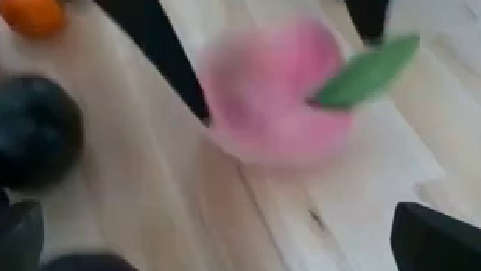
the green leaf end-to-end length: 4.7 cm.
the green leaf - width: 2.0 cm.
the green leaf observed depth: 21.7 cm.
